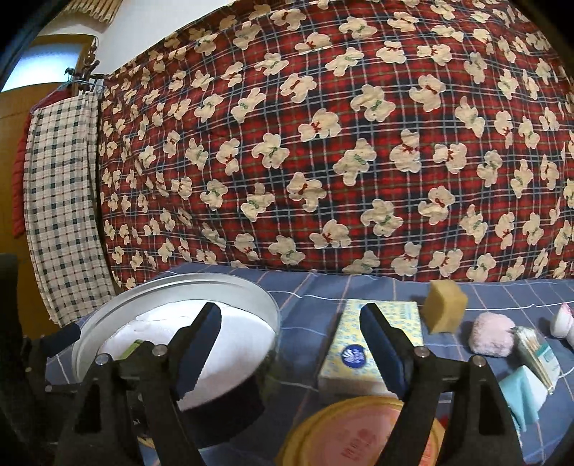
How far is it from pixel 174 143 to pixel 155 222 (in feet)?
0.932

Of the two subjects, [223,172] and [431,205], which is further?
[223,172]

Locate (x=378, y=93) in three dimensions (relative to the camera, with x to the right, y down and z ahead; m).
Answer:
(0.154, -0.266, 0.292)

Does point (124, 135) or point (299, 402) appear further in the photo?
point (124, 135)

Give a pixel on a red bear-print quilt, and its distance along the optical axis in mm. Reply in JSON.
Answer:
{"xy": [323, 143], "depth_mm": 354}

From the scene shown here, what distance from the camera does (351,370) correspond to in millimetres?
157

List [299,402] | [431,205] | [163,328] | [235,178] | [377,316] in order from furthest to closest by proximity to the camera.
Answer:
[235,178]
[431,205]
[163,328]
[299,402]
[377,316]

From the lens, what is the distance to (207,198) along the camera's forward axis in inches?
18.64

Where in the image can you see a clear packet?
(534, 351)

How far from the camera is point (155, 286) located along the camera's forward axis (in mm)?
320

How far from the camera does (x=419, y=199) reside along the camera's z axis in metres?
0.340

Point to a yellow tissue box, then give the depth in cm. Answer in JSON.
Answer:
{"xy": [344, 358], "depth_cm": 17.1}

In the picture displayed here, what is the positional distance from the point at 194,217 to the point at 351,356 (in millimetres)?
487

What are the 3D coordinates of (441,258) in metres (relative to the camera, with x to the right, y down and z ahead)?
(0.306, 0.022, 0.367)

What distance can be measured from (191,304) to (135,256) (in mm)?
551

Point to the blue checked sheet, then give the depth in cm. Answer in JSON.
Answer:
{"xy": [307, 286], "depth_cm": 41.4}

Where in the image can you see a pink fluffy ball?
(491, 333)

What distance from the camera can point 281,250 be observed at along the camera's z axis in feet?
1.532

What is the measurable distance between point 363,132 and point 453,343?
1.163 feet

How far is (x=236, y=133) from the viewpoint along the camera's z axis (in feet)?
1.315

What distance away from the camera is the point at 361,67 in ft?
0.936

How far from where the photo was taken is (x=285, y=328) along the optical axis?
0.971 feet

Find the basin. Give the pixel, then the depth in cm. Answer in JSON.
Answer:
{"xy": [229, 283], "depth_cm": 33.0}
